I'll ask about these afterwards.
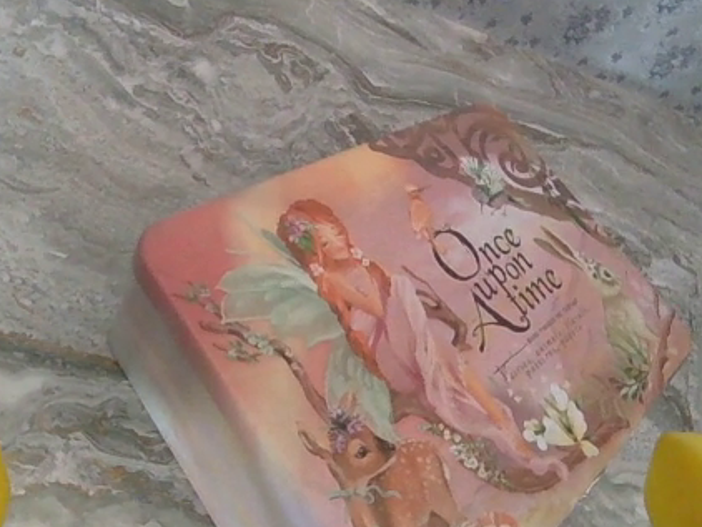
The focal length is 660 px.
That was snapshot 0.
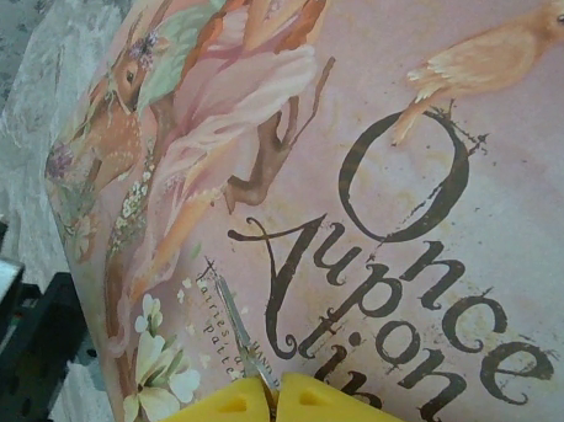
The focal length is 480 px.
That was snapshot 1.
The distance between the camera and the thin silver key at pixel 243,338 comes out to 11.4 centimetres.
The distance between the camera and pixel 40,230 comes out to 40.8 centimetres.
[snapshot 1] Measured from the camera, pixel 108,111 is 17.7 centimetres away.
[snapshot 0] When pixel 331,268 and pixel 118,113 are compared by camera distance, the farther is pixel 118,113.
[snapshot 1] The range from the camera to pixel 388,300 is 9.1 centimetres.
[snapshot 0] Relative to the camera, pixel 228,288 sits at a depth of 24.2 centimetres.
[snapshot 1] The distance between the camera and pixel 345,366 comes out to 9.4 centimetres.
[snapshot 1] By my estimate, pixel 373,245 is 9.5 centimetres from the camera.
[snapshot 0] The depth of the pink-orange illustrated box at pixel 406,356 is 26.4 centimetres.
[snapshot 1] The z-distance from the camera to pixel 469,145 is 8.6 centimetres.
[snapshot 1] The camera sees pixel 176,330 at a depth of 13.0 centimetres.
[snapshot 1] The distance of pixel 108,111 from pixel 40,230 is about 27.8 centimetres.
